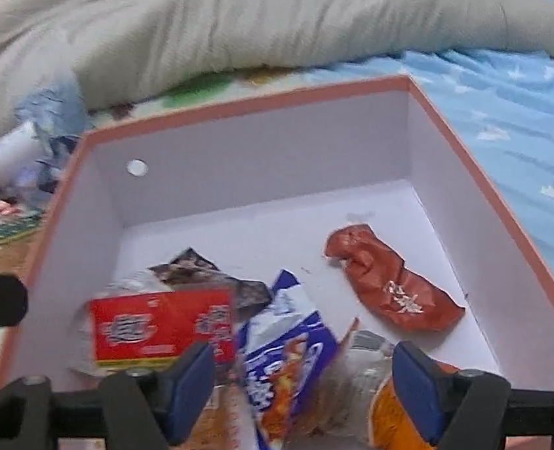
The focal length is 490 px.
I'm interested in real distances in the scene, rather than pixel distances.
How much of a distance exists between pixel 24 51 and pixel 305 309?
65.7 centimetres

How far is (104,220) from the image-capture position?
0.443 meters

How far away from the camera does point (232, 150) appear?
0.455 m

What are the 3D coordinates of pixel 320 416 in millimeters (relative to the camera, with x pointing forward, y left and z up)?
(271, -25, -113)

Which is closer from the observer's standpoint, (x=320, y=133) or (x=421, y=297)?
(x=421, y=297)

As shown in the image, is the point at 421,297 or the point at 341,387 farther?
the point at 421,297

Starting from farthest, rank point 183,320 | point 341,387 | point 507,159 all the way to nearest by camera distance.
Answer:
point 507,159
point 183,320
point 341,387

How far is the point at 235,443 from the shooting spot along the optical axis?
28.2cm

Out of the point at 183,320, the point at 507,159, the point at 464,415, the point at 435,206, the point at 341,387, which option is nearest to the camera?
the point at 464,415

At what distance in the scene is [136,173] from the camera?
1.512 feet

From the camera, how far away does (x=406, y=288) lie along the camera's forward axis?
14.15 inches

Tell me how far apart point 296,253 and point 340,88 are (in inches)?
6.07

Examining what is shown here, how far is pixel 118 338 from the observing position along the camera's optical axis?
310 mm

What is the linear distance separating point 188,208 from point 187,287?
0.161 m

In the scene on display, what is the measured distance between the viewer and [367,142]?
45.9cm

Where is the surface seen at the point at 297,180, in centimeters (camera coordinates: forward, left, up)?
(48.2, -2.1, 4.4)

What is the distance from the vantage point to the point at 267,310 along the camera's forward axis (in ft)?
1.145

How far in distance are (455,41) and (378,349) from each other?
0.572 metres

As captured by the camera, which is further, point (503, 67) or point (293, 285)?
point (503, 67)

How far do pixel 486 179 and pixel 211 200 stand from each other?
28.2 centimetres

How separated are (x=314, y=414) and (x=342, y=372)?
31 millimetres

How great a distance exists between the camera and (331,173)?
0.478m

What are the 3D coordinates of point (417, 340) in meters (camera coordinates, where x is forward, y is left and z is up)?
(0.344, -0.104, -0.085)
